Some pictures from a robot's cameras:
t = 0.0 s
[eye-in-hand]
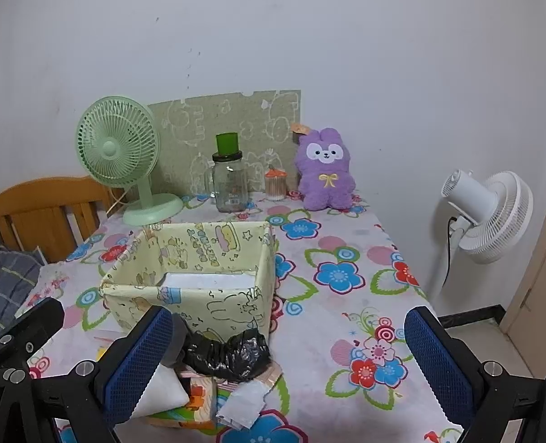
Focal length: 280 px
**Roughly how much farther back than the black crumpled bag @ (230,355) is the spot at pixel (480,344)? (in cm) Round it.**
71 cm

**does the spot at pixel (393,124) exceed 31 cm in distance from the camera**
yes

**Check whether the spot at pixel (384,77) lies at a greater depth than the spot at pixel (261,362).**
yes

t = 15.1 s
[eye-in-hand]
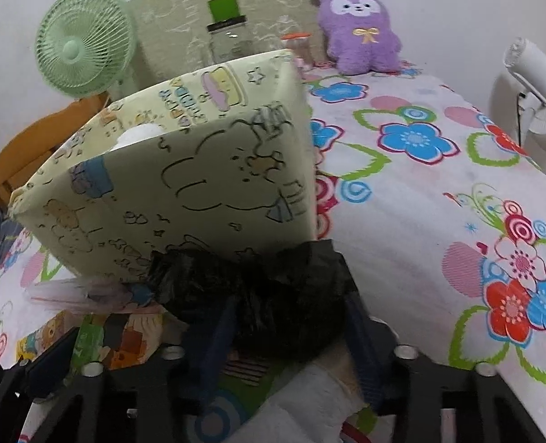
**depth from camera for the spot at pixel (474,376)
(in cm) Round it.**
6 cm

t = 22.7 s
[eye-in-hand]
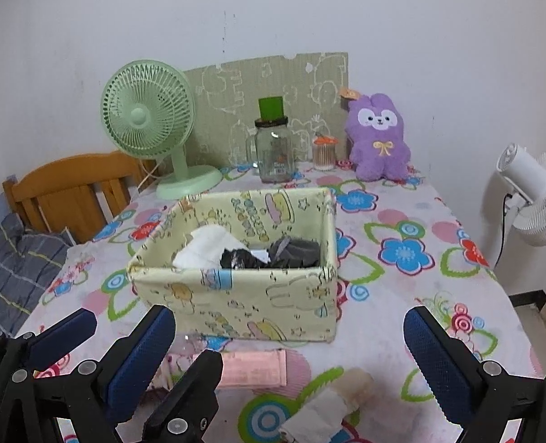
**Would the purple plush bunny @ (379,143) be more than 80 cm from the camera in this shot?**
no

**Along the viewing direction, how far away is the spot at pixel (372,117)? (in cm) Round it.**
56 cm

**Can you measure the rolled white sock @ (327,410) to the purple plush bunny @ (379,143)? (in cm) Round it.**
51 cm

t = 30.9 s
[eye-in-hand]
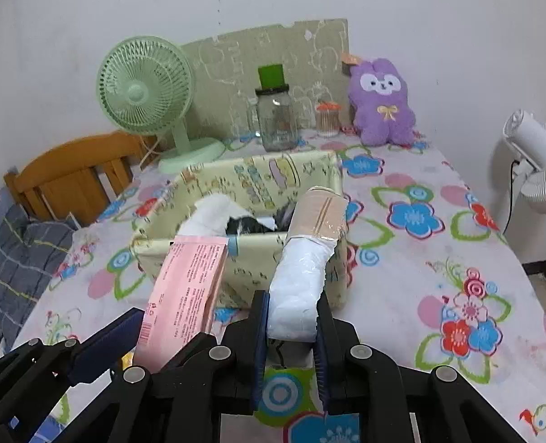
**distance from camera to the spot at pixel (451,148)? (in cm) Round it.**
65 cm

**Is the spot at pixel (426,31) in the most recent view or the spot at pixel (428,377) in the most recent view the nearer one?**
the spot at pixel (428,377) in the most recent view

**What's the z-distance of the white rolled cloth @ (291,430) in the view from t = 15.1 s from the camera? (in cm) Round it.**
9 cm

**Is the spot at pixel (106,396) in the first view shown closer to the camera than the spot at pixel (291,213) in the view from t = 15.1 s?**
yes

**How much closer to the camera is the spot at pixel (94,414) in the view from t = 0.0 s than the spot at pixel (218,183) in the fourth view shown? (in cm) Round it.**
31 cm

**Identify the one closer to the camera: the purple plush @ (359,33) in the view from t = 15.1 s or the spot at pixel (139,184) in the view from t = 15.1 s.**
the spot at pixel (139,184) in the view from t = 15.1 s

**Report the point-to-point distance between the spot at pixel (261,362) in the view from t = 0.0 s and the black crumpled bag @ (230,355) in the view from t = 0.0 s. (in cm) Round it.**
3 cm

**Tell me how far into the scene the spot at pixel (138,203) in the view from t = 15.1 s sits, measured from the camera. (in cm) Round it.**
12 cm

